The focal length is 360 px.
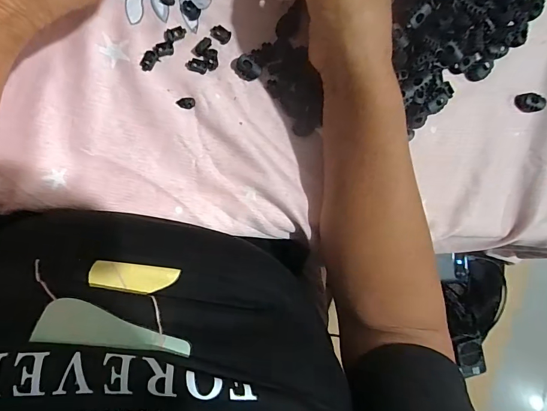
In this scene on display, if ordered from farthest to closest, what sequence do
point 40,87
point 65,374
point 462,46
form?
point 462,46
point 40,87
point 65,374

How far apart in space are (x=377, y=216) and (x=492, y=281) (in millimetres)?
458

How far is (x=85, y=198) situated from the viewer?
0.28m

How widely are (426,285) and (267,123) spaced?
187 millimetres

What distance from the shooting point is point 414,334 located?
0.28 m

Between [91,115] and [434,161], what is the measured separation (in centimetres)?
30.9

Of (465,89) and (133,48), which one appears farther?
(465,89)

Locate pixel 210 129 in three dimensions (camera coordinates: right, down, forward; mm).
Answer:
(-54, -64, 305)

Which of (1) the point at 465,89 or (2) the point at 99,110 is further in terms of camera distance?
(1) the point at 465,89

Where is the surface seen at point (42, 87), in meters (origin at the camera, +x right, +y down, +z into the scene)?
(-0.181, -0.092, 0.274)

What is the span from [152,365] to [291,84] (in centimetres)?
24.9

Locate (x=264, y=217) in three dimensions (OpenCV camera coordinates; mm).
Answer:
(-9, 11, 317)

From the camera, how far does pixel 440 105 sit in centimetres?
35.0

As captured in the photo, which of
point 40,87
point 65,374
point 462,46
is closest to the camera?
point 65,374

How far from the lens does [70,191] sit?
10.79 inches

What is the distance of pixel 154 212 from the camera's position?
28.7cm

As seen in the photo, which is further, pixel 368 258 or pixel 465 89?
pixel 465 89

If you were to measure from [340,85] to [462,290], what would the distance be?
0.49 m

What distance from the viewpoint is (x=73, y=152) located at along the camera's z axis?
279 mm

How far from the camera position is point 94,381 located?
16.1cm

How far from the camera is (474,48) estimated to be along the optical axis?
34.9 cm

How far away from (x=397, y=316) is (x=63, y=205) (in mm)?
275

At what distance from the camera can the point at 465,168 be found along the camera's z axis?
0.36 meters
